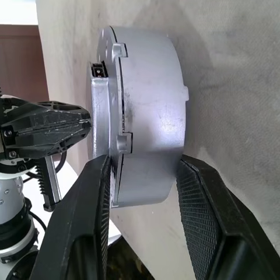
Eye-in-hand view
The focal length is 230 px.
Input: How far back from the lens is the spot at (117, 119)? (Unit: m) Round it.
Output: Roughly 0.09 meters from the viewpoint.
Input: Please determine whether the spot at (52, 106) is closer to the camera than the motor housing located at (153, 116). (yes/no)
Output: No
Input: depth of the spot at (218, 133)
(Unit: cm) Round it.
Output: Roughly 11 centimeters from the viewpoint.
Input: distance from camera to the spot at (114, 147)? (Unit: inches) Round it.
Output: It's roughly 4 inches from the lens.
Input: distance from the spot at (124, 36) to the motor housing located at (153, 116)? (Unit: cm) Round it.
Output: Somewhere around 4 centimeters.
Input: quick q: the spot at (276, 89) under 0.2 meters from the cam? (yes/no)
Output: Yes
